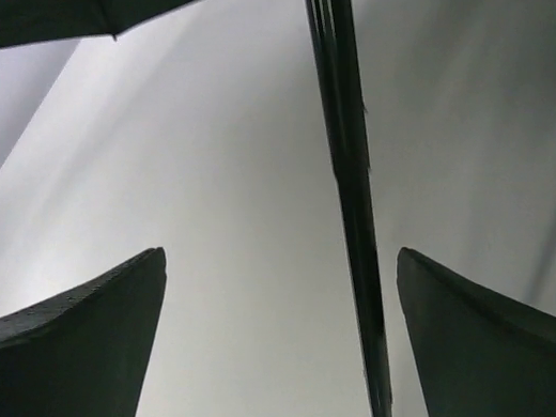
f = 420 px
Which one is closer to the lens, point (496, 256) or point (221, 272), in this image? -> point (496, 256)
So which is further, point (492, 234) or point (59, 215)? -> point (59, 215)
Roughly how far is point (221, 272) from point (17, 121) in the actual scene? -> about 554 mm
From this vantage point, how far off is point (81, 303)? -> about 96 mm
If you measured straight from point (81, 303) to point (418, 277) with a ruler, what would you get? -> about 93 mm
Please determine how far apart point (59, 215) and point (492, 234) are. -> about 516 mm
Out of point (17, 121) and point (418, 277), which is closer in? -> point (418, 277)
